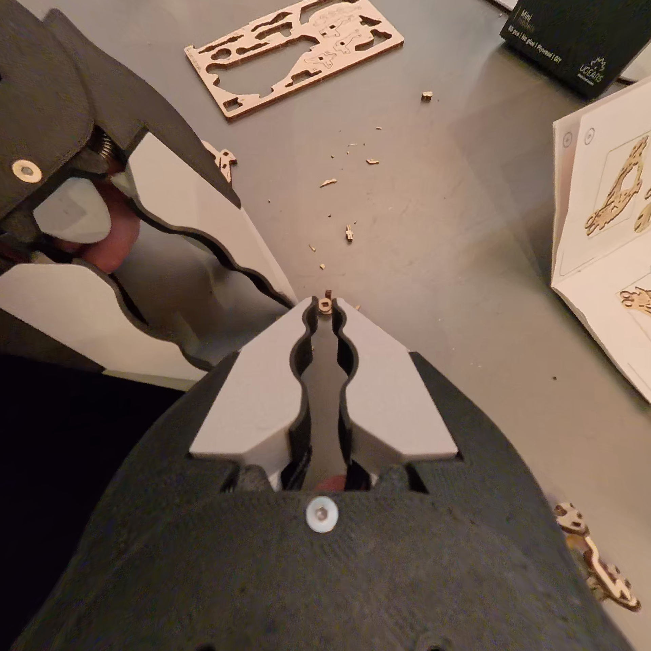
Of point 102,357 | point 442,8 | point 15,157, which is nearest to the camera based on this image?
point 15,157

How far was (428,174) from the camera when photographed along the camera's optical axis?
19.9 cm

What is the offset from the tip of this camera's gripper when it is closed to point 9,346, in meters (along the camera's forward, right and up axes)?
(-0.065, -0.102, -0.022)

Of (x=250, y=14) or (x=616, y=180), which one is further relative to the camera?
(x=250, y=14)

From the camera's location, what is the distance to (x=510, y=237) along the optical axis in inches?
7.25

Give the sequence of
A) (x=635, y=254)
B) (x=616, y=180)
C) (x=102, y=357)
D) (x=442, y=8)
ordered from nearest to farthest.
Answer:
(x=102, y=357)
(x=616, y=180)
(x=635, y=254)
(x=442, y=8)

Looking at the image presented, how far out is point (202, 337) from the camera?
170 millimetres

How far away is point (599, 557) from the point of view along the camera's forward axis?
0.14 m

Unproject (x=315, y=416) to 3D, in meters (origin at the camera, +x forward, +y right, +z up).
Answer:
(0.156, -0.006, -0.052)

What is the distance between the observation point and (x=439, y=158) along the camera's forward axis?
0.20m

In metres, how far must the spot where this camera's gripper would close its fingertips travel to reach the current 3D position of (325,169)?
0.11

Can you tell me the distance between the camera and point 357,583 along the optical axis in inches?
1.64

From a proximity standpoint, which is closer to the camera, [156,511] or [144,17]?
[156,511]

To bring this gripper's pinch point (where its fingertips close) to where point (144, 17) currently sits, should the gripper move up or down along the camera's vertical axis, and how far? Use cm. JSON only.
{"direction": "up", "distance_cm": 26.5}

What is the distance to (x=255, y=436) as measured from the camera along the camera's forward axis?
2.63 inches

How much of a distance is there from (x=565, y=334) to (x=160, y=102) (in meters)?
0.23

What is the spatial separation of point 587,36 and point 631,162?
124 mm

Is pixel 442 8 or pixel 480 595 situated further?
pixel 442 8

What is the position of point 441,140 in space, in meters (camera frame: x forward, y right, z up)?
(0.207, 0.088, 0.140)

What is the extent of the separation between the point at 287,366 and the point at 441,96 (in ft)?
0.85

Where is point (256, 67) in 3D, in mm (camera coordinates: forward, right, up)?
(230, -58, 217)

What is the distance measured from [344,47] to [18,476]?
1.229 feet

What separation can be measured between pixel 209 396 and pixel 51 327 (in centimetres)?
6.5

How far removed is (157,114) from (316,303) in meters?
0.10

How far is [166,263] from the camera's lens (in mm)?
184

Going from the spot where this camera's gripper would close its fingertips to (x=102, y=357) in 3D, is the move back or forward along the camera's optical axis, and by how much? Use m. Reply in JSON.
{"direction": "back", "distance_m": 0.049}

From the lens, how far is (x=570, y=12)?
0.19m
